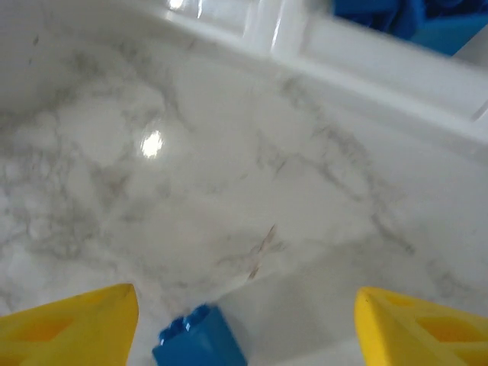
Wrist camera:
(1) How far should I advance the hand so its fingertips are level with the blue lego at column 375, row 14?
Options: 47 centimeters | 11 centimeters | 6 centimeters | 23 centimeters
Solution: 11 centimeters
(2) How far should I advance the hand so its fingertips are level with the marble at column 175, row 167?
Options: 19 centimeters | 6 centimeters | 33 centimeters | 11 centimeters
Solution: 11 centimeters
(3) How far should I advance the hand so its fingertips are level with the blue plastic brick at column 441, row 26?
Options: 9 centimeters | 6 centimeters
Solution: 9 centimeters
(4) Find how much the blue plastic brick at column 441, row 26 is above or below the end effector axis, per the wrist camera.
Options: 8 centimeters down | 8 centimeters up
Solution: 8 centimeters up
(5) to point at the blue lego at column 375, row 14 how must the gripper move in left right and up down
Options: 7 centimeters to the right, 9 centimeters up | 7 centimeters to the right, 9 centimeters down | 7 centimeters to the left, 9 centimeters up | 7 centimeters to the left, 9 centimeters down
Solution: 7 centimeters to the right, 9 centimeters up
